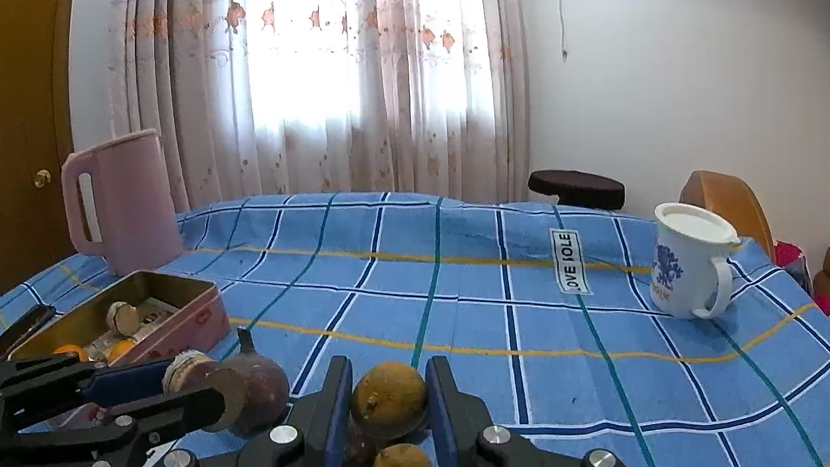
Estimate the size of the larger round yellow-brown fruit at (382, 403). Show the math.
True size: about 2.5 cm
Edges: (355, 419), (423, 381)
Size in the image = sqrt((423 - 355)^2 + (419 - 381)^2) = 78 px
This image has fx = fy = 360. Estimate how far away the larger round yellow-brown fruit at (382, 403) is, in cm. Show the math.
Distance = focal length * true size / size in the image = 360 * 2.5 / 78 = 11.5 cm
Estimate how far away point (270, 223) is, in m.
0.50
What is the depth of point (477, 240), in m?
0.41
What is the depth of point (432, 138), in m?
1.71
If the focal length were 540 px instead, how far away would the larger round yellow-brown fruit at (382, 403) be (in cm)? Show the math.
Distance = focal length * true size / size in the image = 540 * 2.5 / 78 = 17.3 cm
